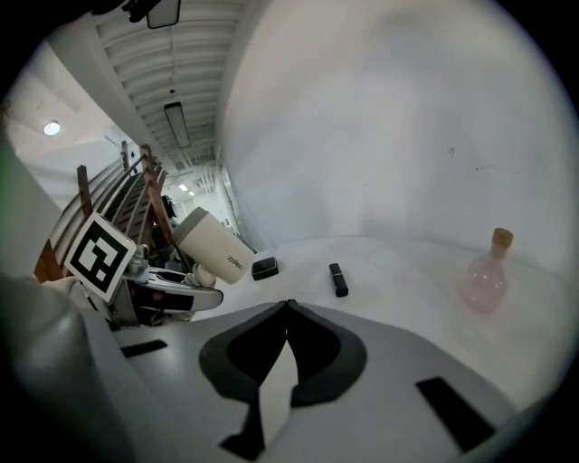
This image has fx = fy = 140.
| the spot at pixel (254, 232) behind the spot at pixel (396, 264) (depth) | 1661 mm. |
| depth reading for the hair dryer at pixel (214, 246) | 169 mm. |
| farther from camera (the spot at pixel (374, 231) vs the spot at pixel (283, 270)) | The spot at pixel (374, 231). |
